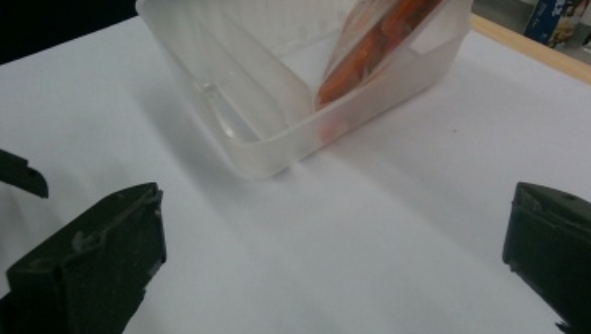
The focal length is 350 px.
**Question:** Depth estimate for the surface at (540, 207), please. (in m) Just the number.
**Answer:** 0.074

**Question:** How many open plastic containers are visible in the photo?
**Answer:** There is one open plastic container visible.

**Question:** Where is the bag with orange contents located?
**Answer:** The bag with orange contents is inside the translucent plastic container.

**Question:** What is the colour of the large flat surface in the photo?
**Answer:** The large flat surface is white.

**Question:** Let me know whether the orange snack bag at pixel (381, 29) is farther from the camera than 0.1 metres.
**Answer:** Yes.

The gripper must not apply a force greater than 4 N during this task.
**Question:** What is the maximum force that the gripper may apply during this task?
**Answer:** The gripper may apply a maximum force of 4 N.

